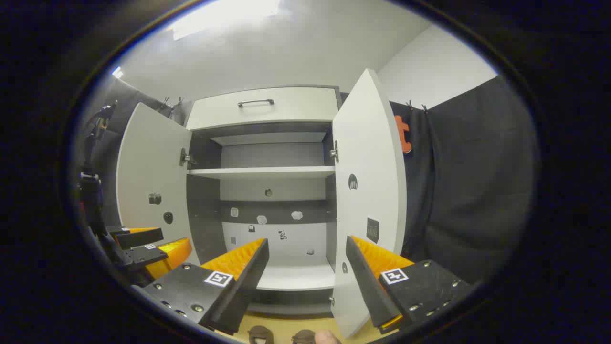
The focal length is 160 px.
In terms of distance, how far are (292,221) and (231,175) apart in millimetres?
354

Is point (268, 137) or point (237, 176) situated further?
point (268, 137)

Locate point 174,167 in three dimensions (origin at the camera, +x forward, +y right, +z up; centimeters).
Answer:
(33.3, -39.6, 2.8)

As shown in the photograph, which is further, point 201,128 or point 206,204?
point 206,204

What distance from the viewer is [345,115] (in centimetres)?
32.6

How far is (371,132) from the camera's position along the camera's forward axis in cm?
22.3

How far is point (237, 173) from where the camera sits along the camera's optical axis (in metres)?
0.448

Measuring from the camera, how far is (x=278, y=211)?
0.669 m

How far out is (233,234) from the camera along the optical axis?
0.638 meters

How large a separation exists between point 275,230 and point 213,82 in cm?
180.5

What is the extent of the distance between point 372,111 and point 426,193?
80.0cm

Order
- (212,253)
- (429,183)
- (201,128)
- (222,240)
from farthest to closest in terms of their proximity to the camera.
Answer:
(429,183)
(222,240)
(212,253)
(201,128)

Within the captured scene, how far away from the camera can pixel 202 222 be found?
1.535 feet

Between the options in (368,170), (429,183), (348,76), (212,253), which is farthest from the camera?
(348,76)

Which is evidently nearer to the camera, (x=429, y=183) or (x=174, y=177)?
(x=174, y=177)

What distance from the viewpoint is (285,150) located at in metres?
0.706

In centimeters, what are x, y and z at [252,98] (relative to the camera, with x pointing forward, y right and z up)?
(43.4, -18.3, 29.2)

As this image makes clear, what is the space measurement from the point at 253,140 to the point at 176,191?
411 mm

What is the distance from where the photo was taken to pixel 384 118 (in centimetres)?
18.1

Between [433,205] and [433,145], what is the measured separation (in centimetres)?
41.2

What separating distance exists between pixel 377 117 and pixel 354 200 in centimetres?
18.3

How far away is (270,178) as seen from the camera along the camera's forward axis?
2.156 ft

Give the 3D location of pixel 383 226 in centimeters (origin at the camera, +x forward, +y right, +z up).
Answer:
(18.5, 10.7, -8.1)
